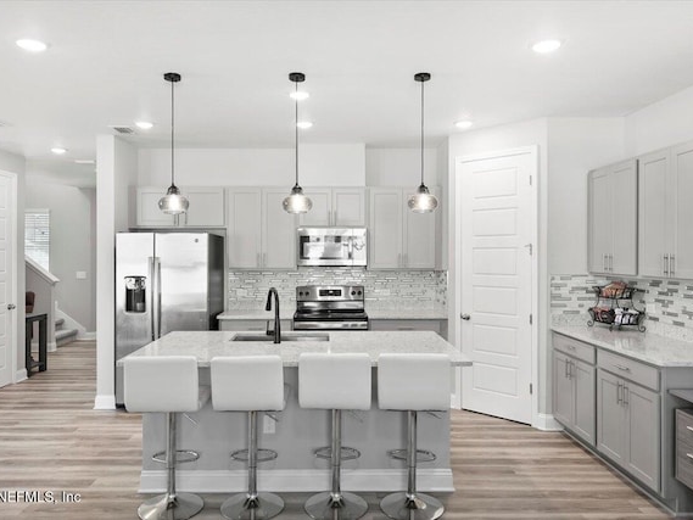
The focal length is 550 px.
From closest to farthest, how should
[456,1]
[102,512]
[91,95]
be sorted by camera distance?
[456,1], [102,512], [91,95]

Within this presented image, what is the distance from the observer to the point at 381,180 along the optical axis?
622 cm

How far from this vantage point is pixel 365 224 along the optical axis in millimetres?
5806

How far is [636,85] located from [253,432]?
11.4 ft

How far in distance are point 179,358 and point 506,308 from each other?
3079mm

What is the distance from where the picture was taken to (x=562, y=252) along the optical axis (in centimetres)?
480

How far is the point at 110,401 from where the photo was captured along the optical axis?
5.40m

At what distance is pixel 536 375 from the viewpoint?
15.7 feet

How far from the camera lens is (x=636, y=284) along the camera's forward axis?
4636 mm

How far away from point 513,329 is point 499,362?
34cm

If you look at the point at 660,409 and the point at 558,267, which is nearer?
the point at 660,409

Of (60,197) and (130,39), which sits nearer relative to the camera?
(130,39)

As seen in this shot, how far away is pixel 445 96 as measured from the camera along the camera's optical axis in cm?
420

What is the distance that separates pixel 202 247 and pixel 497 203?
2.77 m

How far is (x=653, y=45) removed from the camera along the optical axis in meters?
3.20

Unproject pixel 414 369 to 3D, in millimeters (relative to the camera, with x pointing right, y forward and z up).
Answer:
(372, 3045, -600)

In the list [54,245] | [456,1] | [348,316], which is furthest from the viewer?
[54,245]

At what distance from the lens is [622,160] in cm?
463

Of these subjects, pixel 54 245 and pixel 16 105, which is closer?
pixel 16 105

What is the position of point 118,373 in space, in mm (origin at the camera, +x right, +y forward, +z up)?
(-2169, 5241, -1078)

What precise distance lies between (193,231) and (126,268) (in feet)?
2.78

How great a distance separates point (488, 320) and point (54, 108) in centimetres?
415

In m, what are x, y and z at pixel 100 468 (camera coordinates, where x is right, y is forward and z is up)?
(-1.73, 3.87, -1.47)
